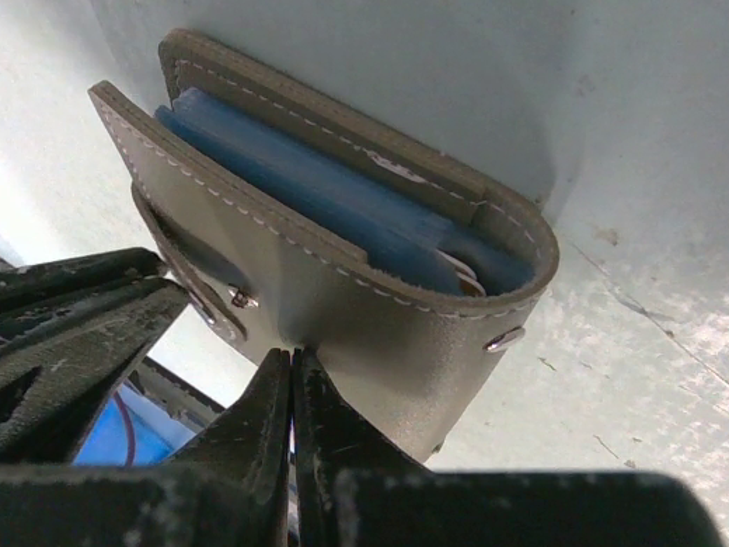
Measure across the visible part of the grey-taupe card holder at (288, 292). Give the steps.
True size ≈ 7.7 cm
Edges: (94, 103), (505, 348)
Size in pixels = sqrt((505 - 94)^2 + (348 - 103)^2) = 478 px
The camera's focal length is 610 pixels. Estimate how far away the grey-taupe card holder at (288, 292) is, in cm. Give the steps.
Depth = focal length * true size / size in pixels = 610 * 7.7 / 478 = 9.8 cm
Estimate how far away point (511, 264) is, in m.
0.083
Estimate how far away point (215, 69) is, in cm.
9.6
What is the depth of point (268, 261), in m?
0.101
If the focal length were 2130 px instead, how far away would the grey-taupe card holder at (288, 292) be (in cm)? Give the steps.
Depth = focal length * true size / size in pixels = 2130 * 7.7 / 478 = 34.3 cm
